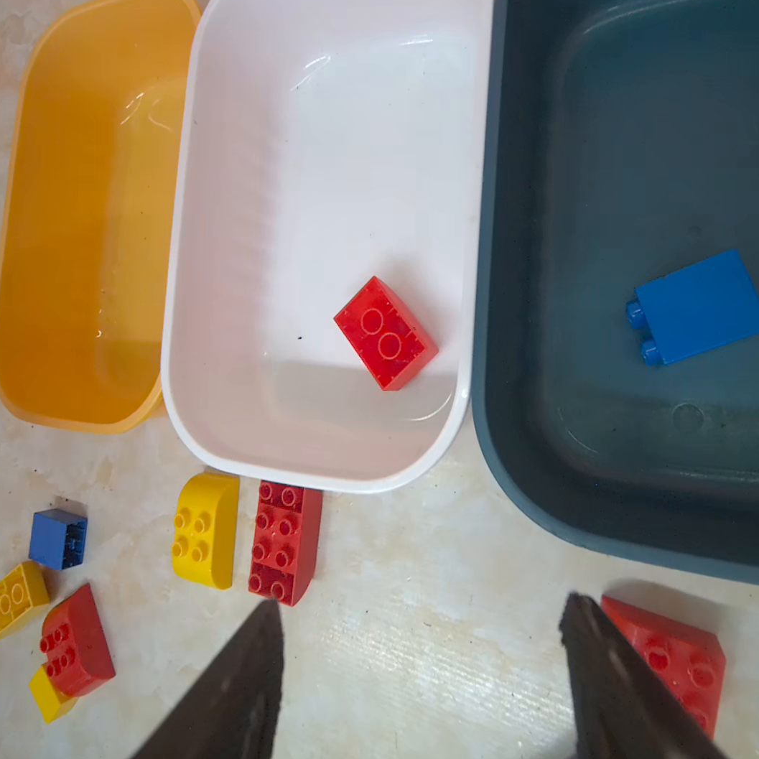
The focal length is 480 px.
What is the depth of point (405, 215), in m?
0.274
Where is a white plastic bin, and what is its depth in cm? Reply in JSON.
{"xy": [337, 86], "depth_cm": 29.8}
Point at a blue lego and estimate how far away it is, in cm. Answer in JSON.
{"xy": [696, 310], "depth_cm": 18.7}
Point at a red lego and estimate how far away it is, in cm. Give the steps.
Location: (384, 334)
Edge pixels: (355, 296), (414, 375)
Size in the image = √((414 − 355)² + (375 − 296)²) = 99 px
Actual size ≈ 5.0 cm
Depth = focal length × actual size ÷ size in the image = 480 × 5.0 ÷ 99 = 24.2 cm
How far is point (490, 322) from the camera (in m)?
0.191
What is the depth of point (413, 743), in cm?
25.3
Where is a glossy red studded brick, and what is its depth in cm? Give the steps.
Location: (73, 643)
Edge pixels: (42, 651), (103, 634)
Size in the image = √((103 − 42)² + (651 − 634)²) = 63 px
Actual size ≈ 4.2 cm
Depth = focal length × actual size ÷ size in the image = 480 × 4.2 ÷ 63 = 32.0 cm
